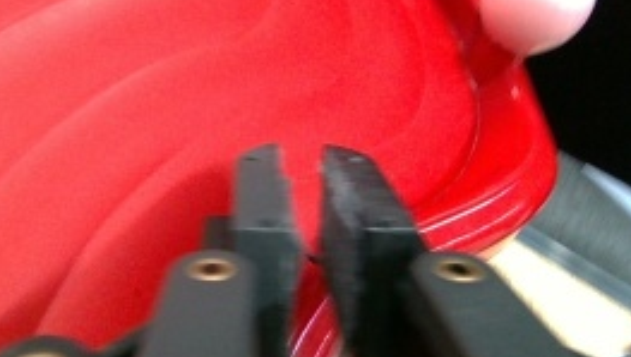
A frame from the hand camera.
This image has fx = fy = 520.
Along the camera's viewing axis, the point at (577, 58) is seventy-seven centimetres out.
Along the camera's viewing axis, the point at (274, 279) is eight centimetres out.
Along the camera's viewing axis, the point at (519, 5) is sixteen centimetres out.
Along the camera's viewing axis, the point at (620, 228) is one hundred fifteen centimetres out.
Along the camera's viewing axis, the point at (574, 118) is eighty-two centimetres out.
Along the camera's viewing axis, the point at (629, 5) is sixty-eight centimetres out.
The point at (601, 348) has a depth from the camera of fifty-two centimetres.
